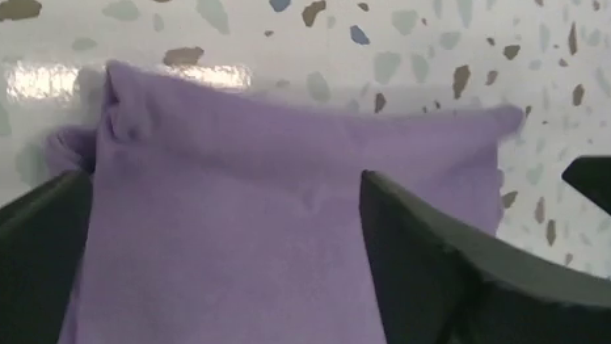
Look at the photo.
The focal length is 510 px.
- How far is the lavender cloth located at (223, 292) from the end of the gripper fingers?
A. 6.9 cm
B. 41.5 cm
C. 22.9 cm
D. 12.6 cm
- D
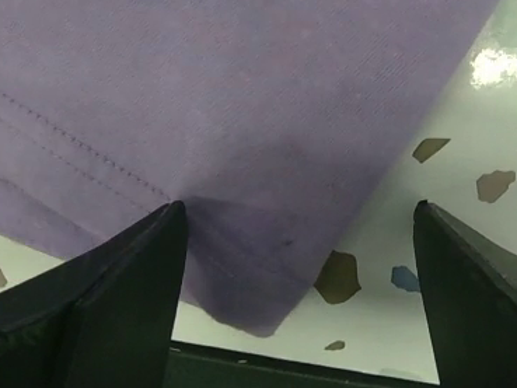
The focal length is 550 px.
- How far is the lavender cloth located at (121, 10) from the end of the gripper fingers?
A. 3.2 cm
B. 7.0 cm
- B
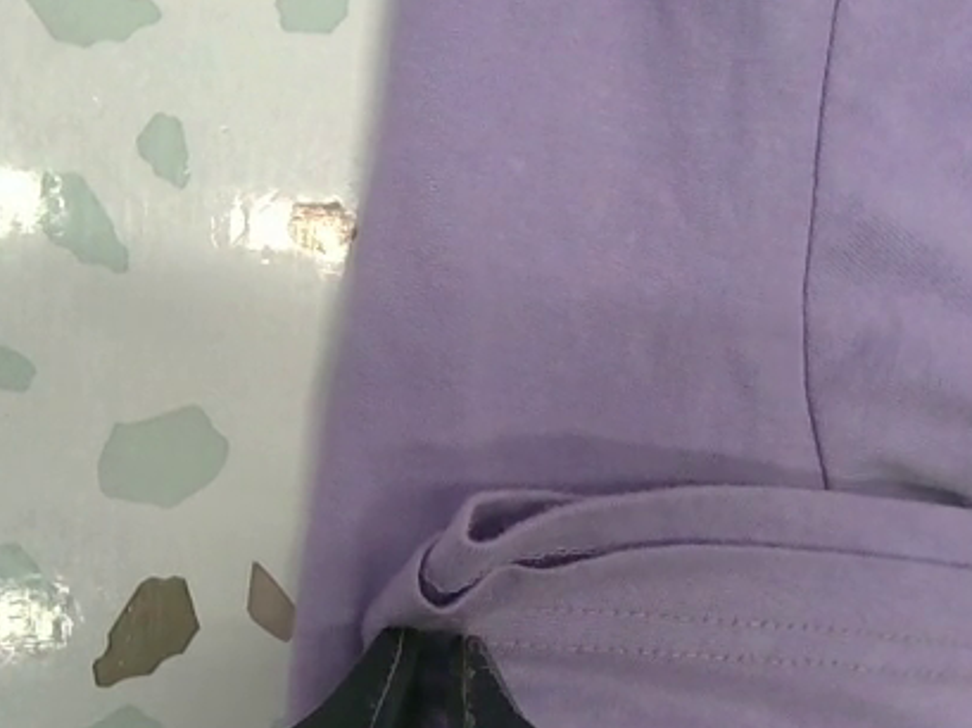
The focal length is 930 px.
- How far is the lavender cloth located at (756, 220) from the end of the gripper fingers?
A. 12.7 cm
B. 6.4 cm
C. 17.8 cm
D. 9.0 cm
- D
